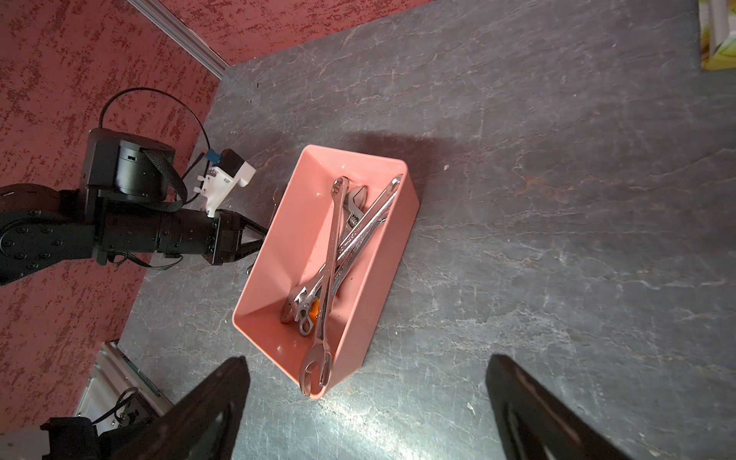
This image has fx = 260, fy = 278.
Estimate the true distance between the spot at pixel <372, 438> and the spot at pixel <414, 56>. Answer: 49.7 centimetres
Estimate the true distance between the spot at pixel <528, 379> and the spot at pixel <412, 145>. Answer: 32.8 centimetres
Estimate the true distance between the spot at pixel <500, 245> and the spot at pixel <80, 288>. Answer: 82.8 centimetres
How much distance separates the camera from the spot at pixel <500, 245>? Answer: 28.1 centimetres
